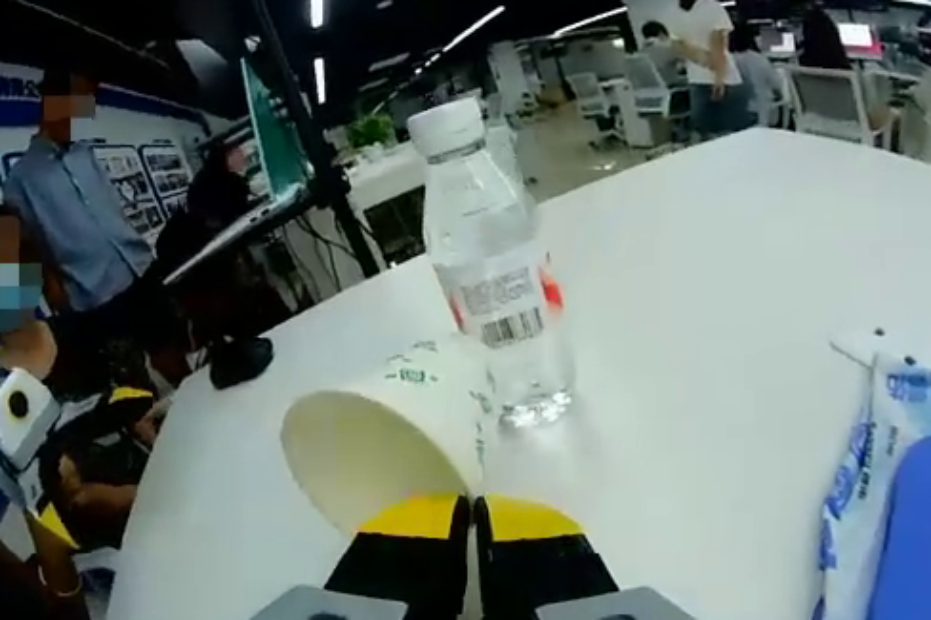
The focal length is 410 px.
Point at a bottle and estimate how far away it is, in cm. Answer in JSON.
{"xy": [489, 256], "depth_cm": 17.3}
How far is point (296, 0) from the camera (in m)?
2.811
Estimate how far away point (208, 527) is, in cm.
23.8
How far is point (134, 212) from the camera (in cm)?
212.1
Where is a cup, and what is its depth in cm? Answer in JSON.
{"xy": [353, 434], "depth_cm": 12.6}
